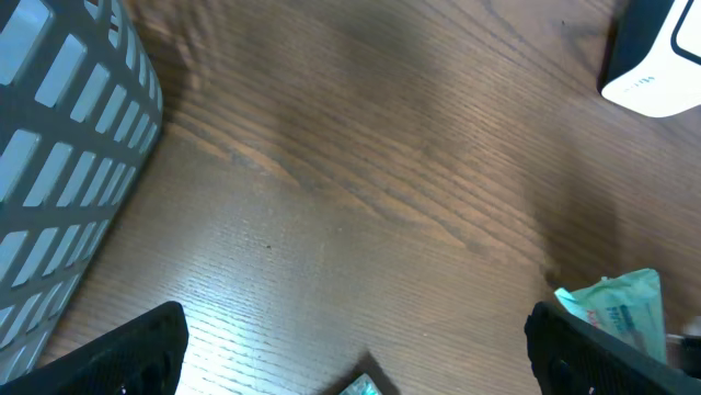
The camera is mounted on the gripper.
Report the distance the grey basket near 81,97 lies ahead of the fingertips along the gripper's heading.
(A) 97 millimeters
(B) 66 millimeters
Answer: B
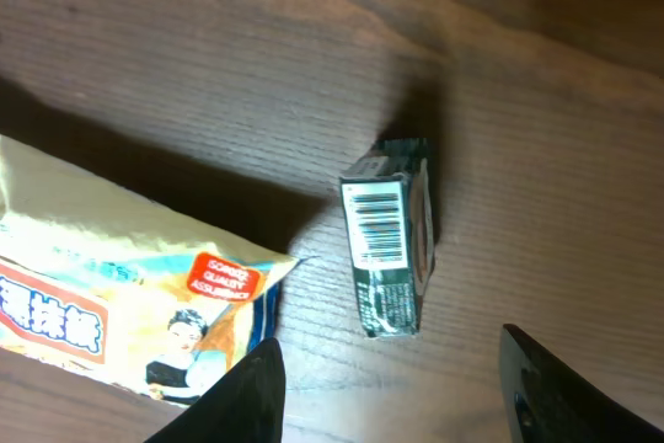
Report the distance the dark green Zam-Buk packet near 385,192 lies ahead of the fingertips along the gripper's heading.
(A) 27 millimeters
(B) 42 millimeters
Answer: B
